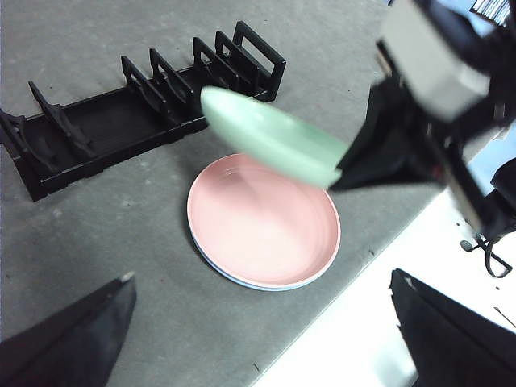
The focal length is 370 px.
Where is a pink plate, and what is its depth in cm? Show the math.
Location: (264, 226)
Edges: (189, 194), (333, 259)
Size in pixels = √((333 − 189)² + (259 − 194)²) = 158 px
Real size ≈ 19.6 cm
Depth = focal length × real size ÷ size in pixels = 370 × 19.6 ÷ 158 = 45.9 cm
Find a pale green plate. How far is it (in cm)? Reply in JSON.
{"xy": [268, 145], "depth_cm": 34.7}
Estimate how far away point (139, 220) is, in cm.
45.7
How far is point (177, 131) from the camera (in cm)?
53.1
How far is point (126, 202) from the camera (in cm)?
46.8
